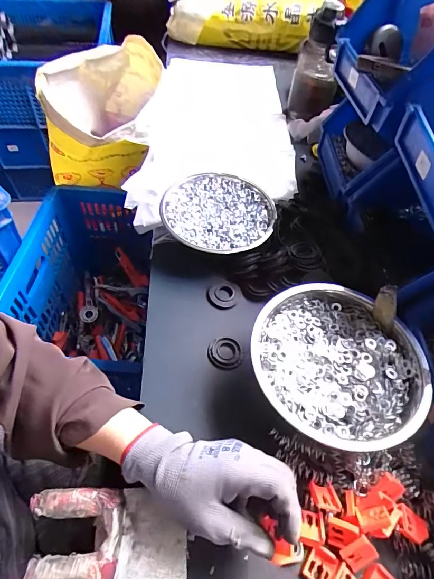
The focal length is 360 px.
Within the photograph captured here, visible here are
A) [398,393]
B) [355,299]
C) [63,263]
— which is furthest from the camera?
[63,263]

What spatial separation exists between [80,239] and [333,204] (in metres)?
0.724

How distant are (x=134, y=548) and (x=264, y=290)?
0.327 meters

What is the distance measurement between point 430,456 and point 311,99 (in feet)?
2.533

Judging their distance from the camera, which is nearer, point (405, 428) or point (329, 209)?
point (405, 428)

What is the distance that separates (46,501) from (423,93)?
59.8 cm

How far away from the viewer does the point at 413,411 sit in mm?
371

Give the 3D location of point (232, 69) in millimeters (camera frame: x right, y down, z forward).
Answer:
(41, -578, 957)

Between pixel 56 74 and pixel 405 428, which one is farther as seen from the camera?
pixel 56 74

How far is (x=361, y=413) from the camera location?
14.33 inches

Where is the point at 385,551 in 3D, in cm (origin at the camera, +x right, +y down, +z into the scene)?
(16.2, 25.2, 35.0)

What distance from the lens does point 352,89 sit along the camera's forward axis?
0.534m

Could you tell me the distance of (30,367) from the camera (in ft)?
1.200

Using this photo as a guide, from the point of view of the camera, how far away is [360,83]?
0.522 meters

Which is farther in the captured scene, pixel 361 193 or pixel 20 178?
pixel 20 178

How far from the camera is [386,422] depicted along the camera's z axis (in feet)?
1.185

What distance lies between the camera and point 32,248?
0.836 meters

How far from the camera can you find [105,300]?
103.0 centimetres

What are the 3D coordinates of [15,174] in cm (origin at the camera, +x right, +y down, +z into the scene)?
(-71.2, -40.8, 128.7)

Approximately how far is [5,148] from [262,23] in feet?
2.956

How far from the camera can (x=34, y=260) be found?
0.841 m

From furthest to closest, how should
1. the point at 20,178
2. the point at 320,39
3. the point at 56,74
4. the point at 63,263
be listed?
the point at 20,178, the point at 63,263, the point at 56,74, the point at 320,39
